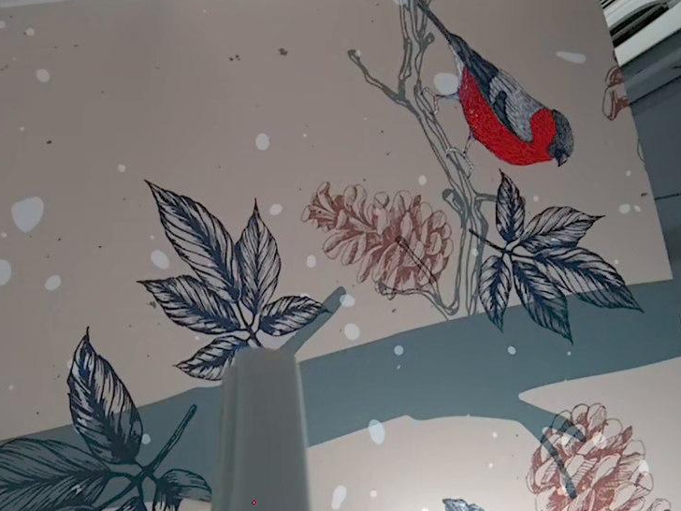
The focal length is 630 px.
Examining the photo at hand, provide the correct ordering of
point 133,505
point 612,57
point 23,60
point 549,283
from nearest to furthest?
1. point 133,505
2. point 23,60
3. point 549,283
4. point 612,57

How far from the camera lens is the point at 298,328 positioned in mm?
667

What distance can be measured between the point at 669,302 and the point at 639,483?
203mm

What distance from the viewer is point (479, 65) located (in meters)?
0.797

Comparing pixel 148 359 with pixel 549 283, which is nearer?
pixel 148 359

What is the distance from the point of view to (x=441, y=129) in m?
0.764

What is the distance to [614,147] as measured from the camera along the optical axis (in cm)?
82.5

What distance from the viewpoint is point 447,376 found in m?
0.707

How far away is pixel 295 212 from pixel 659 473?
1.689 ft

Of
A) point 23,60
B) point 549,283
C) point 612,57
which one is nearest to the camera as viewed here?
point 23,60

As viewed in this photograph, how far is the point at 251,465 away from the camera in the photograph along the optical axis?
8.4cm

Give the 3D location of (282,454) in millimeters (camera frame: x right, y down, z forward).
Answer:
(-9, 27, 87)

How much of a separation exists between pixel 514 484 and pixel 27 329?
546mm

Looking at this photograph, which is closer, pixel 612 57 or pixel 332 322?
pixel 332 322

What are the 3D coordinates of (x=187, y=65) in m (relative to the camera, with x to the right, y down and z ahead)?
(-0.167, -0.185, 0.689)

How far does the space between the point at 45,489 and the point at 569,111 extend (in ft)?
2.324

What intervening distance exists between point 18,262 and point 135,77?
0.713 feet

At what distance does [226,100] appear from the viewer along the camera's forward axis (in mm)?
694

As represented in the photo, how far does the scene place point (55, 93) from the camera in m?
0.640

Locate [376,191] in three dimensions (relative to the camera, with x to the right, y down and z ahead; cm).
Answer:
(3.4, -6.1, 72.4)

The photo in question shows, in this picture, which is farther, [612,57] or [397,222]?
[612,57]

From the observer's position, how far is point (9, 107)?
624 mm

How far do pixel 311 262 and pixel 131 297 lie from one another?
19.2 centimetres
